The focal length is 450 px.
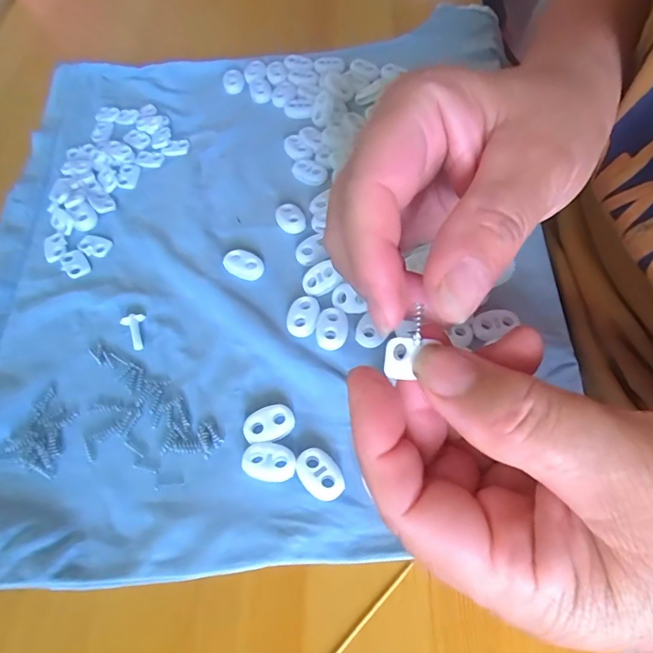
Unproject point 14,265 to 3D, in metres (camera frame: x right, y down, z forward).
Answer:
(-0.175, -0.034, 0.252)

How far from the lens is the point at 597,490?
0.10m

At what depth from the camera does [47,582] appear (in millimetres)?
166

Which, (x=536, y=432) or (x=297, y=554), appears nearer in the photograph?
(x=536, y=432)

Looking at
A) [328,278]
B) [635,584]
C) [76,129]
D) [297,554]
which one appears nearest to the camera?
[635,584]

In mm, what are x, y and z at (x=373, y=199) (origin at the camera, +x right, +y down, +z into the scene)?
(13, -36, 126)

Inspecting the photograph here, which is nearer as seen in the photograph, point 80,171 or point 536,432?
point 536,432

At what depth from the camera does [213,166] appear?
0.28m

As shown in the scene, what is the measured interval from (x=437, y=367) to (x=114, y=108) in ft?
1.01

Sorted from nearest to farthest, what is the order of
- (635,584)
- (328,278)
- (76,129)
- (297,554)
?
(635,584), (297,554), (328,278), (76,129)

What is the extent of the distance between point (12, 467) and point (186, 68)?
287 millimetres

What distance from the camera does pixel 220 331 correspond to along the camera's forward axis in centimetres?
22.3

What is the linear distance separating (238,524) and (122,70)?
1.099 ft

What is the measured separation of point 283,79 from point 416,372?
269mm

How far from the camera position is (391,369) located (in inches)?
5.09

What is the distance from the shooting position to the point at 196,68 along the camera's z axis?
331mm

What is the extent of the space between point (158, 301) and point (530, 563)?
199 mm

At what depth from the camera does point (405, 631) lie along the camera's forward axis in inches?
6.40

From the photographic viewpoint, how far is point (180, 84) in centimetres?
32.7

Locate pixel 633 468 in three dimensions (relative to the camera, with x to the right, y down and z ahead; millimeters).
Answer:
(68, 32, 100)

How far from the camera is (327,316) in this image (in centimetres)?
21.9

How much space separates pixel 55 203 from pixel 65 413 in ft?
0.43

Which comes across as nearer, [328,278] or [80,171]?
[328,278]
